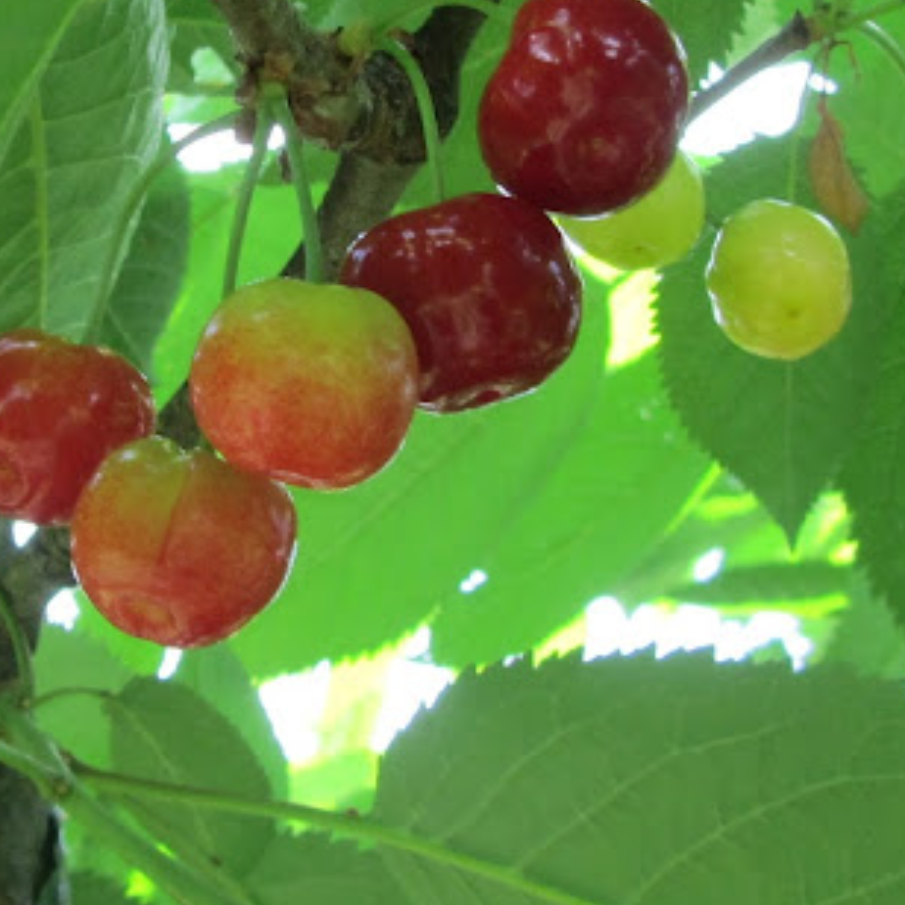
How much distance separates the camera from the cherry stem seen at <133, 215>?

About 300 mm.

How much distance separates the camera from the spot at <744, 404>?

About 340 mm.

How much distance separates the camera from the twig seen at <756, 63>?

About 336 mm.

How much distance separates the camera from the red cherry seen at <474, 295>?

About 266 mm.

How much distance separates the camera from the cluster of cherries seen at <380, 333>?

About 262 mm.

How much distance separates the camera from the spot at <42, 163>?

About 299 mm.

